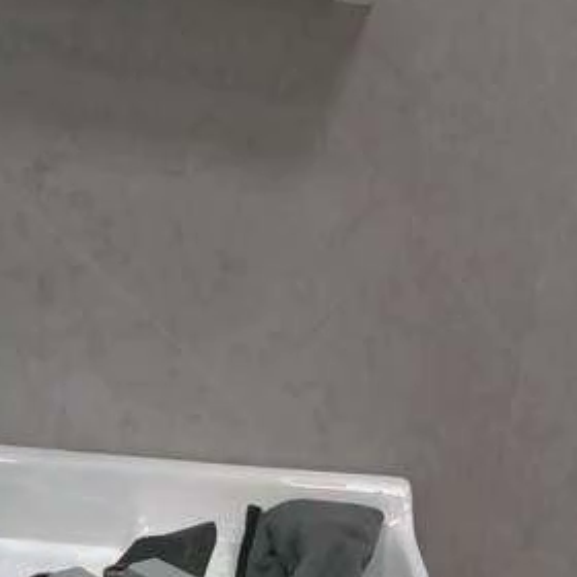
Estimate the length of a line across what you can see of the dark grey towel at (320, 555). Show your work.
Physical size: about 9.0 cm
Edges: (244, 549), (369, 559)
Size in the image = sqrt((369 - 244)^2 + (559 - 549)^2) = 125 px
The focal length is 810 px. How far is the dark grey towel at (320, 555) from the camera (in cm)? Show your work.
Depth = focal length * physical size / size in the image = 810 * 9.0 / 125 = 58.3 cm
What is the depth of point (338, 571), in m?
0.556
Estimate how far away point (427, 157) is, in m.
0.614
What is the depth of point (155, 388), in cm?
63.3
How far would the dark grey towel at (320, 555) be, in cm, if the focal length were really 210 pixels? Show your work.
Depth = focal length * physical size / size in the image = 210 * 9.0 / 125 = 15.1 cm
